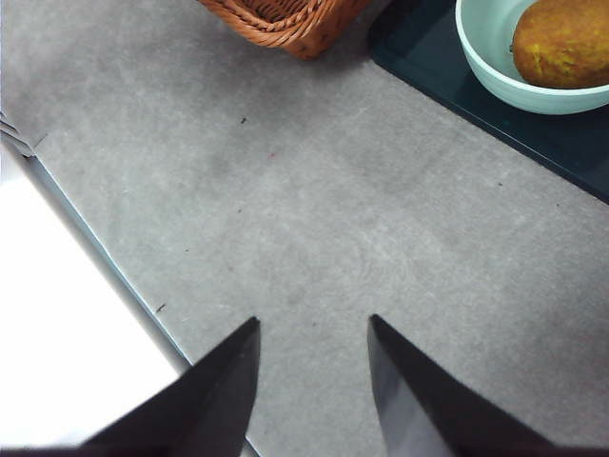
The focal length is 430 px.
<question>left or right to line up w/ the bowl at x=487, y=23?</question>
<answer>right</answer>
<question>How far sideways must you move the gripper to be aligned with the dark teal plate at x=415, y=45?</question>
<answer>75 mm right</answer>
<question>Would a 400 mm advance of the TCP along its approach vector fall short of the dark teal plate? Write 1 for yes and 0 for no.</question>
<answer>0</answer>
<question>if the hand moves 300 mm straight ahead, does it still fall short of the bowl
Write 1 for yes and 0 for no.</question>
<answer>0</answer>
